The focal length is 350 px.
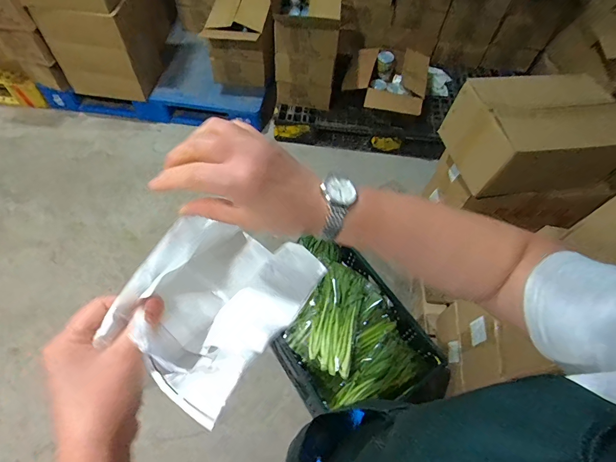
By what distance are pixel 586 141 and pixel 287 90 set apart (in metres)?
1.368

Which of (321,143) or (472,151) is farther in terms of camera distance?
(321,143)

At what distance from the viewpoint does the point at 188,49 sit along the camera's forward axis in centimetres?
223.0

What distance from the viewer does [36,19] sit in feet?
5.153

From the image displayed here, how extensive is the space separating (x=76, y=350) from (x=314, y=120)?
6.298ft

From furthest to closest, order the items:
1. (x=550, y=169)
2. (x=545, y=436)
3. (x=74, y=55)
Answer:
(x=74, y=55), (x=550, y=169), (x=545, y=436)

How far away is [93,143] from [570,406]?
2.312m

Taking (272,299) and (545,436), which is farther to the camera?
(272,299)

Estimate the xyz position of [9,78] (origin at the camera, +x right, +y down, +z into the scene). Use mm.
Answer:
(-1755, -898, 2041)

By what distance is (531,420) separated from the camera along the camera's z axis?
8.84 inches

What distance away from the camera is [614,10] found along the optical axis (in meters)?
1.379

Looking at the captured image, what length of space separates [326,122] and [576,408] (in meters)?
1.937

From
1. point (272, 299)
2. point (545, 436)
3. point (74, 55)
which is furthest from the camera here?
point (74, 55)

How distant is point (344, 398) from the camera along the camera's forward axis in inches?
44.28

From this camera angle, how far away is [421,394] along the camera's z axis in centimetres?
111.1

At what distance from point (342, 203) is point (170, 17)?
8.454 feet

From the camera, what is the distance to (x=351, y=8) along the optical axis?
251.2 centimetres

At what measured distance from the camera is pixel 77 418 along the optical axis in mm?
216

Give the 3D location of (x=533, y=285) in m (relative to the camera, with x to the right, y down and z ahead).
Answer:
(0.176, 0.043, 0.282)

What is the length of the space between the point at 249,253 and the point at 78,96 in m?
2.287

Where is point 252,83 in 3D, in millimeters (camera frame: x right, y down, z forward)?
(-320, -838, 2009)

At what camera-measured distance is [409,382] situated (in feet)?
3.662
